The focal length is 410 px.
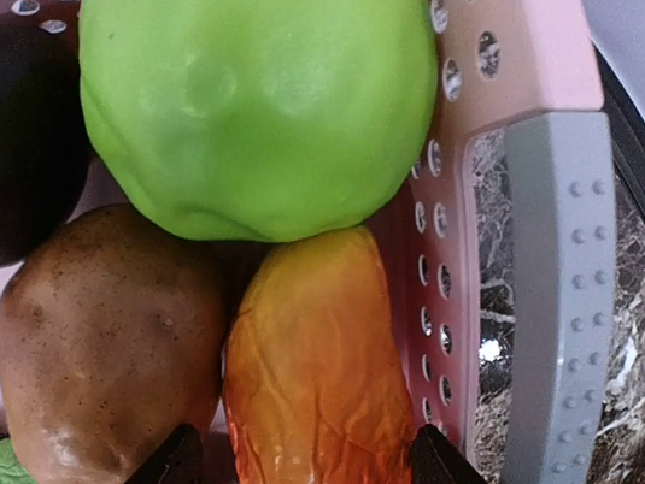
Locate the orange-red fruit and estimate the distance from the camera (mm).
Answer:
(317,394), 78 mm

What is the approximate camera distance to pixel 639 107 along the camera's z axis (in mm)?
127

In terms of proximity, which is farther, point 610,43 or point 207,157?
point 610,43

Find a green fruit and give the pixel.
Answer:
[257, 93]

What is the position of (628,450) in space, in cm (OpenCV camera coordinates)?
(15.0, 10.2, 14.6)

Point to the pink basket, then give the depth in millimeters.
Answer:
[510,33], 50 millimeters

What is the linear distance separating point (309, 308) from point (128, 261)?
0.145 feet

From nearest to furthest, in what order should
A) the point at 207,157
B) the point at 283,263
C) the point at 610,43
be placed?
the point at 207,157
the point at 283,263
the point at 610,43

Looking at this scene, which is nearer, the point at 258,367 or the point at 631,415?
the point at 258,367

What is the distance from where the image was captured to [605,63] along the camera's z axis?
12.4cm

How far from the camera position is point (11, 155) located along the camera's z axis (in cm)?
7.4

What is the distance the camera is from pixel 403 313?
12.9cm

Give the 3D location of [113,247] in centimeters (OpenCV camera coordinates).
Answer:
(-4.9, 0.1, 8.9)

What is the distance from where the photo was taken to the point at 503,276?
0.438 ft

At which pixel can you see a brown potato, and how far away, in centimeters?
(112,346), 8.1 centimeters

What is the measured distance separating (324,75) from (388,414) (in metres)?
0.069

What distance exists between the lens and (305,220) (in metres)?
0.078

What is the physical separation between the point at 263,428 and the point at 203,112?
2.39 inches

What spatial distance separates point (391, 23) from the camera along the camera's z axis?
6.1 cm

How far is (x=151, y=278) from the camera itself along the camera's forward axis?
3.55 inches

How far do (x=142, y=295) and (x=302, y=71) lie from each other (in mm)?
61
